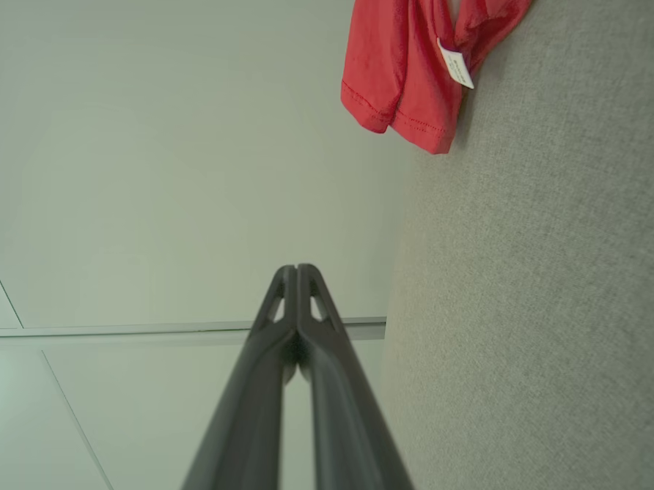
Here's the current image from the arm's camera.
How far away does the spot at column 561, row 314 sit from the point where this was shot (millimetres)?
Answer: 171 mm
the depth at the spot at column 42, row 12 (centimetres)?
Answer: 40.1 cm
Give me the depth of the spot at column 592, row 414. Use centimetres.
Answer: 16.1 cm
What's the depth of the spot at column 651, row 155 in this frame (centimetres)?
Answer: 12.9 cm
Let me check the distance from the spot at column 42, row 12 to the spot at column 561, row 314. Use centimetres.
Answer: 60.6 cm
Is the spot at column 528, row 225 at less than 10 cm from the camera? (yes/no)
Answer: no
